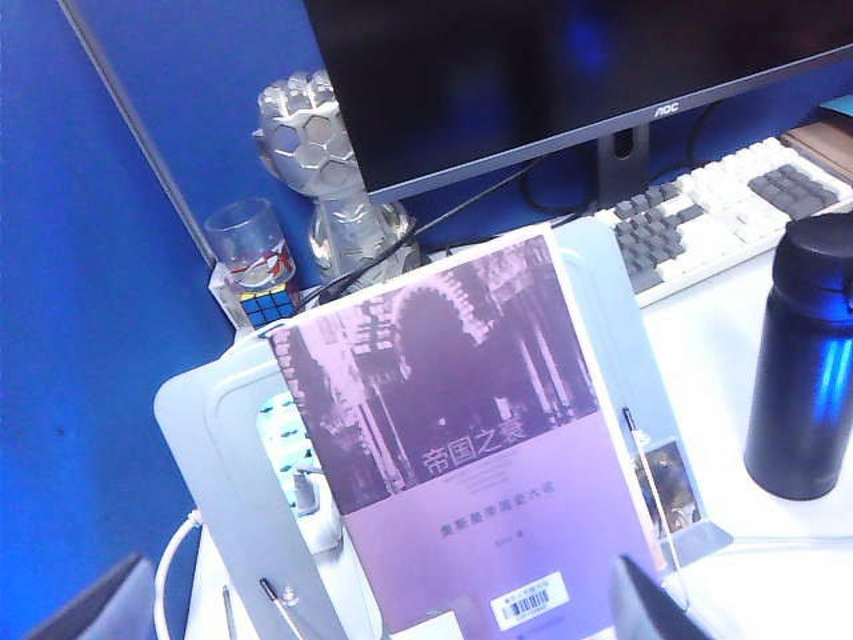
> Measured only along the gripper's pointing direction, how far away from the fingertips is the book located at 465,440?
17.9 centimetres along the approach axis.
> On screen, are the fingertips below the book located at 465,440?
Yes.
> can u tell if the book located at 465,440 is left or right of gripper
Right, judging by the image.
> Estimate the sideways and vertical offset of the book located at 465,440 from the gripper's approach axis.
Move the gripper 2.2 centimetres right and 12.6 centimetres down.
